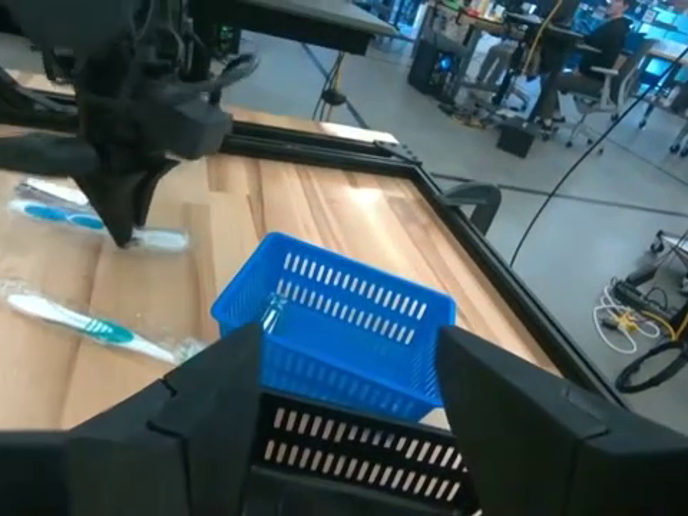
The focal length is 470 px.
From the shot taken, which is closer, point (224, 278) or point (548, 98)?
point (224, 278)

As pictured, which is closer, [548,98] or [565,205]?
[565,205]

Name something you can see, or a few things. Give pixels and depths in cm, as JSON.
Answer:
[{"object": "brush", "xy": [62, 215], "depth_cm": 39.5}, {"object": "table", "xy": [220, 215], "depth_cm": 46.8}]

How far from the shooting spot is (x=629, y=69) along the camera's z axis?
408.6 cm

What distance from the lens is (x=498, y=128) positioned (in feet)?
14.15

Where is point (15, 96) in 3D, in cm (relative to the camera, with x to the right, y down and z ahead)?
(-36.2, -17.7, 48.6)

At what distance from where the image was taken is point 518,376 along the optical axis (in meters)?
0.08

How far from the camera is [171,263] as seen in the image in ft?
1.27

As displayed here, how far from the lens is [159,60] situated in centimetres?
32.0

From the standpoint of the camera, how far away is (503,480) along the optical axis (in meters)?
0.08

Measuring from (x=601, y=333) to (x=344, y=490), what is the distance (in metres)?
2.14

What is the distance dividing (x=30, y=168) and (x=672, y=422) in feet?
6.83

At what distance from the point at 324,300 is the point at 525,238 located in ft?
8.27

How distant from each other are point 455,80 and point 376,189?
4.10m

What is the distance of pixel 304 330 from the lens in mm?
360

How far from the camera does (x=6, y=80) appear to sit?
47.7 centimetres

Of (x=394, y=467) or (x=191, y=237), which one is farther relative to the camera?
(x=191, y=237)

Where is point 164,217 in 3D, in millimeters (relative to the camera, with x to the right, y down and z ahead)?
(-174, -39, 438)
